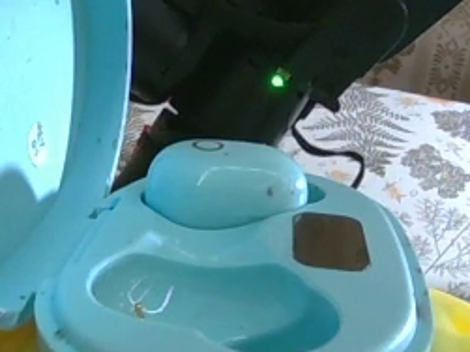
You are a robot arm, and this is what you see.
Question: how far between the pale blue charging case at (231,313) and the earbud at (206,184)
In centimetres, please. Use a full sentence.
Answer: The pale blue charging case at (231,313) and the earbud at (206,184) are 1.9 centimetres apart.

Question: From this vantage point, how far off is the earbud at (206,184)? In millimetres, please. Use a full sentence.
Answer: The range from the camera to the earbud at (206,184) is 87 millimetres.

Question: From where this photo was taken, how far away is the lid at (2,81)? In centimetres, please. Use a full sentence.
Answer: The lid at (2,81) lies at roughly 7.9 centimetres from the camera.

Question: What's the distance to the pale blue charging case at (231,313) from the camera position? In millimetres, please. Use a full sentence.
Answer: In this image, the depth of the pale blue charging case at (231,313) is roughly 72 millimetres.

